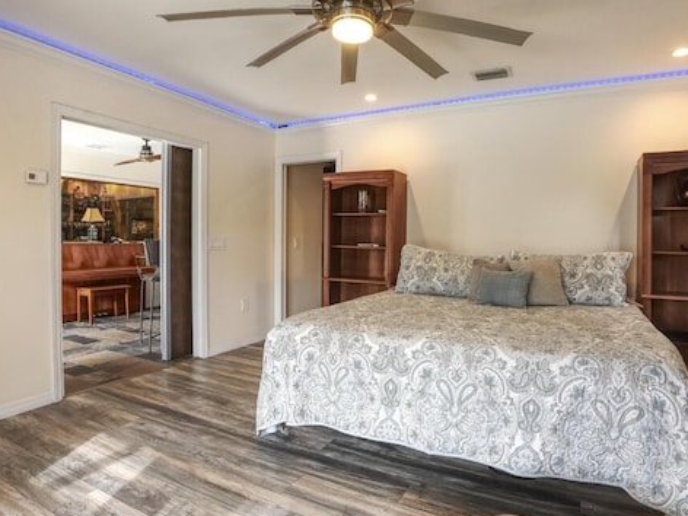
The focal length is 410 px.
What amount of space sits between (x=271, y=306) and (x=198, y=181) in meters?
1.71

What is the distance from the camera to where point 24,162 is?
116 inches

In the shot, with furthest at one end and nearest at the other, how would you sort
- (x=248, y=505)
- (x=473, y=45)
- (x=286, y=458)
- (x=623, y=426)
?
(x=473, y=45)
(x=286, y=458)
(x=248, y=505)
(x=623, y=426)

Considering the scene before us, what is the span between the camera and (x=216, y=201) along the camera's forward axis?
4307 mm

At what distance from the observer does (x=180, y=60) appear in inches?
126

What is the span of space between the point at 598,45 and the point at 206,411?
3677 millimetres

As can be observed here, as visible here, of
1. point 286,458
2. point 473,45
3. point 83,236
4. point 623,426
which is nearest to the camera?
point 623,426

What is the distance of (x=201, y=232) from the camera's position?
4.18 metres

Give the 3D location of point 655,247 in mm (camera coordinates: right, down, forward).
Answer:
(2492, -89, 3088)

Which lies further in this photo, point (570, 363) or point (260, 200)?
point (260, 200)

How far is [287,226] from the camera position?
5167 millimetres

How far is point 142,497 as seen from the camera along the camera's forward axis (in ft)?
6.51

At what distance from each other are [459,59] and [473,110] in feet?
3.11

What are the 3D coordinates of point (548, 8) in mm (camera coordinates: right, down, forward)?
(1172, -1429, 2232)

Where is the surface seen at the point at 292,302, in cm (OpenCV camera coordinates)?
(-64, 56, 537)

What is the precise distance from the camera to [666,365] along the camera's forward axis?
5.13 ft

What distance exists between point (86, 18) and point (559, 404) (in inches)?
132

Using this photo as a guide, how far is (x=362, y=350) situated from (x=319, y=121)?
10.7 ft

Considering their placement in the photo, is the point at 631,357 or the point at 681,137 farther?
the point at 681,137

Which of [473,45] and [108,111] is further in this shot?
[108,111]

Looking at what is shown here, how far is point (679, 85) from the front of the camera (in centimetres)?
304

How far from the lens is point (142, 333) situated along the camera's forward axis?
526 cm

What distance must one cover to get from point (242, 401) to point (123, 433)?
764 mm
